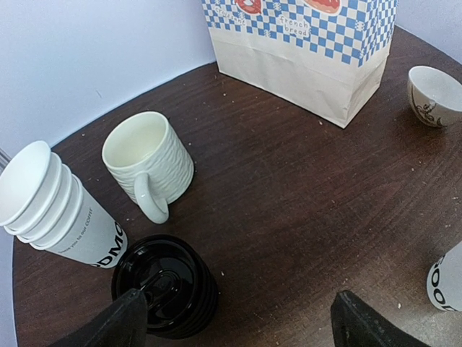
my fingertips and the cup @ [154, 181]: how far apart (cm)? Something like 20.2 centimeters.
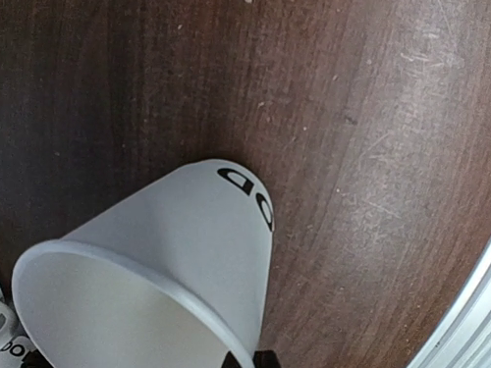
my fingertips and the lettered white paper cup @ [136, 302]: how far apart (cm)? Something like 6.8 centimeters.
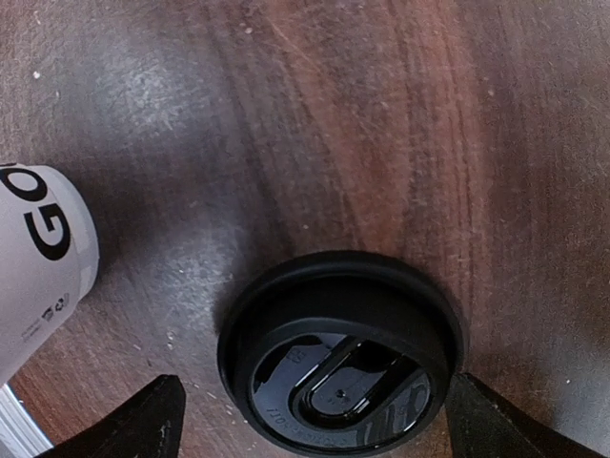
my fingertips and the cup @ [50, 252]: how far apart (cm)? Something like 9.5 centimeters.
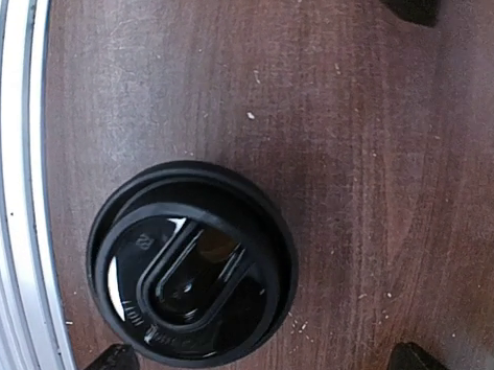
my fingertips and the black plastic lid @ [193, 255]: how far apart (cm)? Something like 4.6 centimeters.
